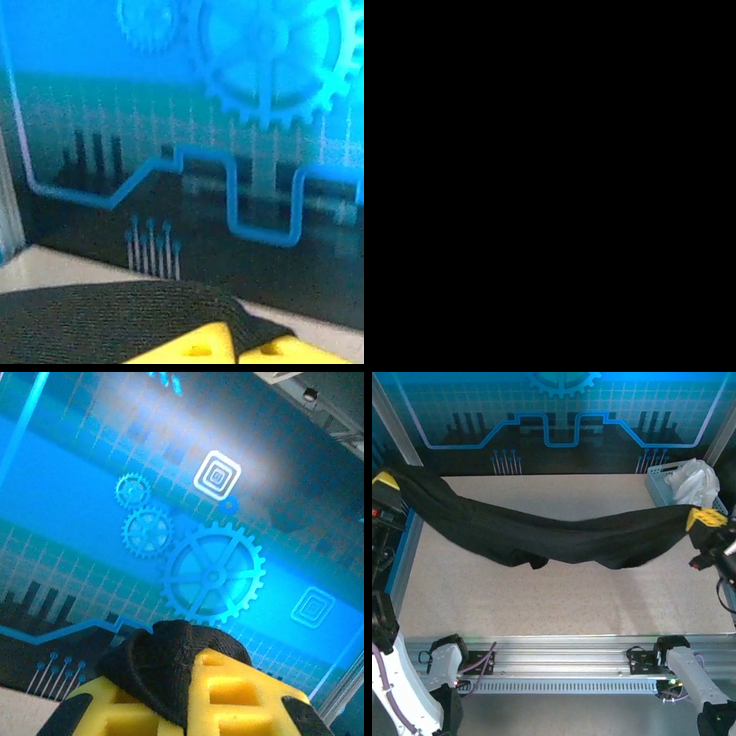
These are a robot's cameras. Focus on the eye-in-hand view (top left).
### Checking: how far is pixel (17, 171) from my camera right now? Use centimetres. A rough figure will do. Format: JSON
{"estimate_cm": 110}

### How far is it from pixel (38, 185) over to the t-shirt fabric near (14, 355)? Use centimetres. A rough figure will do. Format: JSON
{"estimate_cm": 98}

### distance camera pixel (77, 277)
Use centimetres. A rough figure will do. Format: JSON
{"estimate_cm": 103}

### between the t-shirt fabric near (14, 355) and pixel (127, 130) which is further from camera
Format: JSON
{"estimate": "pixel (127, 130)"}

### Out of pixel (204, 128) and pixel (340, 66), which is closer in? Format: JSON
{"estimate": "pixel (340, 66)"}

